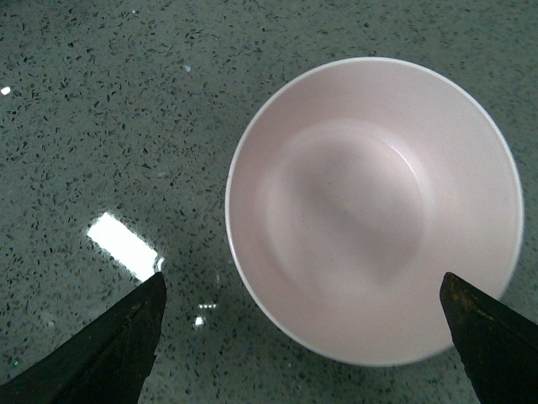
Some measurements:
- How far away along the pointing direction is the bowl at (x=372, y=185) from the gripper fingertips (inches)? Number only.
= 3.2
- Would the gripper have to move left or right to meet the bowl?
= right
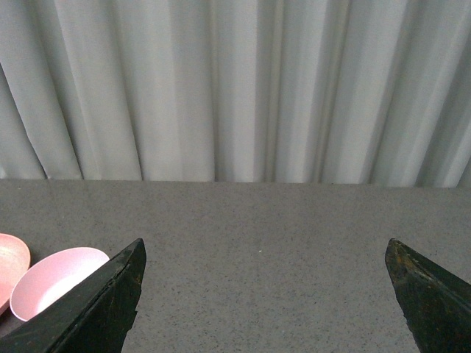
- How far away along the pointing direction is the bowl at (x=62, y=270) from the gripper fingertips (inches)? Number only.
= 9.0
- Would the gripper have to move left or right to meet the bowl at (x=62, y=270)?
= left
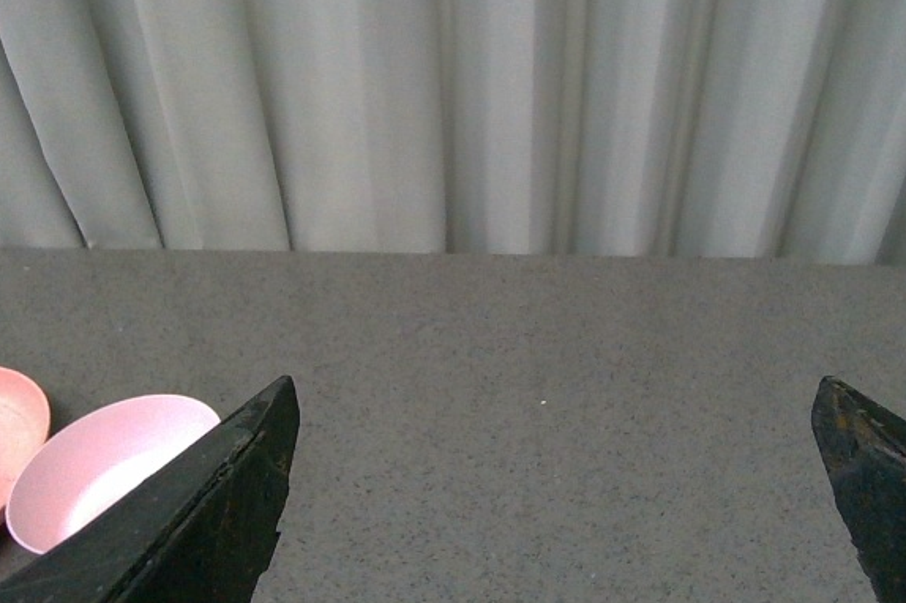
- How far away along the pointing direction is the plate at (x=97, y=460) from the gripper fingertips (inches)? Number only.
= 8.6
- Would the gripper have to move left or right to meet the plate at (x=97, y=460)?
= left
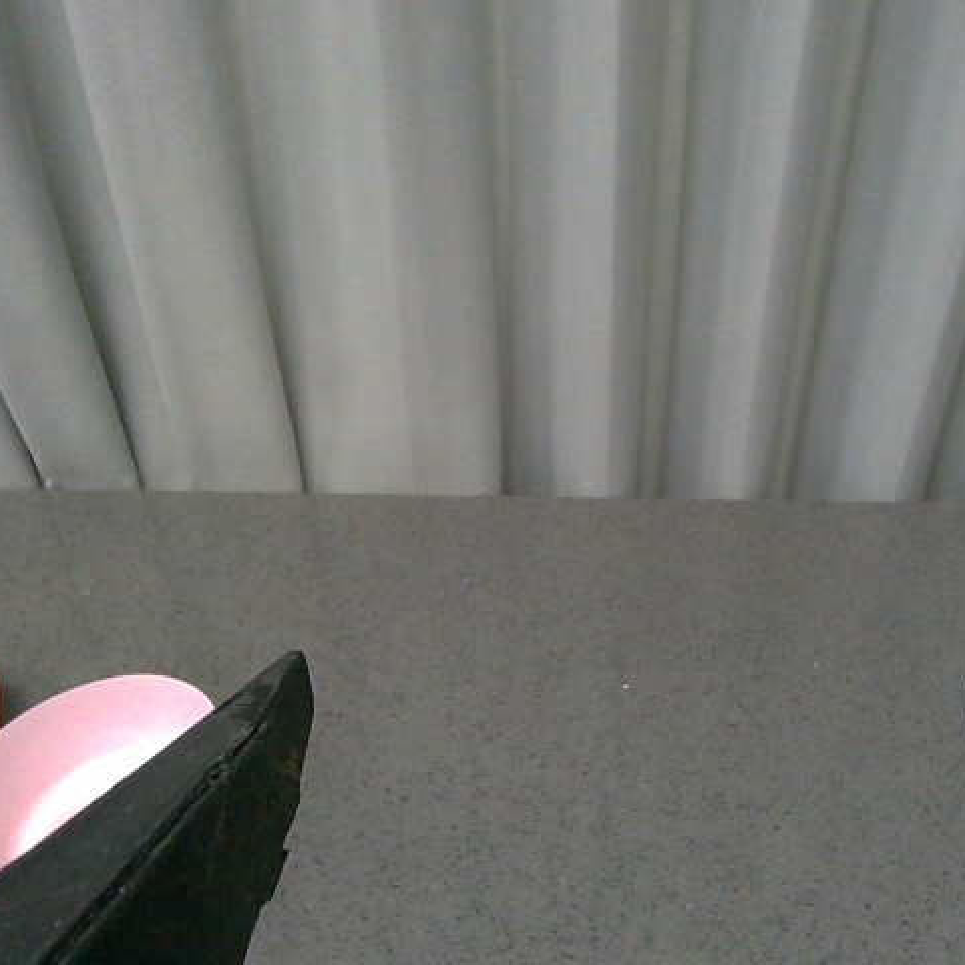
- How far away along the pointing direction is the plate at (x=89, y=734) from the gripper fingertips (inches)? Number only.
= 9.1
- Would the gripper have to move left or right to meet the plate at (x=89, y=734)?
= left
